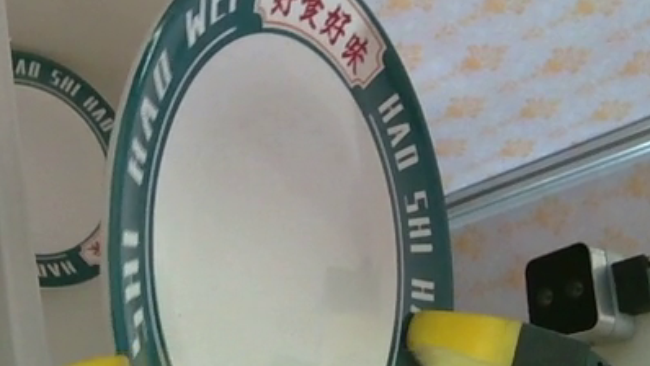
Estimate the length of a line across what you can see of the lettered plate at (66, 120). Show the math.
Real size ≈ 16.7 cm
Edges: (61, 66), (80, 281)
Size in pixels = √((80 − 61)² + (281 − 66)²) = 216 px
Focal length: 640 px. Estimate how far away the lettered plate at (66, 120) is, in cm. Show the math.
Distance from the camera = focal length × real size ÷ size in pixels = 640 × 16.7 ÷ 216 = 49.5 cm
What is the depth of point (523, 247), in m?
0.89
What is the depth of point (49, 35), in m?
0.46
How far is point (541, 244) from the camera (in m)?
0.87
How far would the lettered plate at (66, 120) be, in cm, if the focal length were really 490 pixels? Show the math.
Distance from the camera = focal length × real size ÷ size in pixels = 490 × 16.7 ÷ 216 = 37.9 cm
